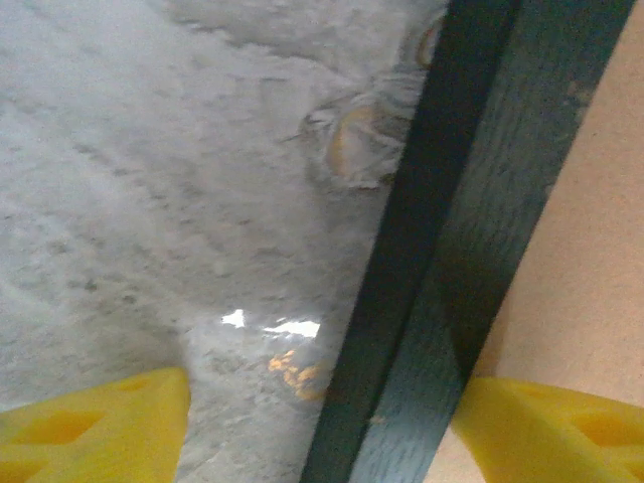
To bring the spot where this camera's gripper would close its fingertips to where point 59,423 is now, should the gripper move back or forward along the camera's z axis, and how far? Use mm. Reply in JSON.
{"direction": "back", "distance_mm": 23}

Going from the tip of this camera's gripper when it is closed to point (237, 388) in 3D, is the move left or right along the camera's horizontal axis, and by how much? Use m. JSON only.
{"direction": "left", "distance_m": 0.024}

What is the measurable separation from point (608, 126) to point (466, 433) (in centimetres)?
8.0

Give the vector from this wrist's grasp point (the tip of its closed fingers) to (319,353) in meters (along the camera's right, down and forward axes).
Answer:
(-0.003, -0.007, 0.007)

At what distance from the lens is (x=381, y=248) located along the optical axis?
86 millimetres

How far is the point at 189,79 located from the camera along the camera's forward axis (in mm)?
73

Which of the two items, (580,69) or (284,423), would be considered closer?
(580,69)

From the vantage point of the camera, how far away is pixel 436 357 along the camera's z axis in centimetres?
8.1

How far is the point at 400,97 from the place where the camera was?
80mm

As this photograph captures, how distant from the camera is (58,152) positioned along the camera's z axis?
0.07m

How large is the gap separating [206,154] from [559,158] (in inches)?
2.66

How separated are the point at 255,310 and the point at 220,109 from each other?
45mm

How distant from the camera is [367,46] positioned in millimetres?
76

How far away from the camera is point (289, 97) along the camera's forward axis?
0.253 feet

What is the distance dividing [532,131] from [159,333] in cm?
8.9

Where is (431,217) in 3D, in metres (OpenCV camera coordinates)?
(0.020, -0.005, 0.075)

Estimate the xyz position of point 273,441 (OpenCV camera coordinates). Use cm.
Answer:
(-1.5, 5.5, 10.9)

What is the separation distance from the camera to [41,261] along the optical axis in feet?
0.27

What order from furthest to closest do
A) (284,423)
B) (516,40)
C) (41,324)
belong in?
(284,423)
(41,324)
(516,40)

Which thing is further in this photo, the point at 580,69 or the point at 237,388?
the point at 237,388

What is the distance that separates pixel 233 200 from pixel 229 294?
0.073ft

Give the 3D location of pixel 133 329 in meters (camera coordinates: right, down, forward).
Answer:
(-0.044, 0.020, 0.090)

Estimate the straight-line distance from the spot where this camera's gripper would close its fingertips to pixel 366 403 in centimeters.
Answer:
1.1

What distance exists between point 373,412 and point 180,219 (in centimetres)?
5.7

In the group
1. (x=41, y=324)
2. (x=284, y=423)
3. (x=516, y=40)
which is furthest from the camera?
(x=284, y=423)

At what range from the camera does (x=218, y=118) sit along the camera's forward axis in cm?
7.7
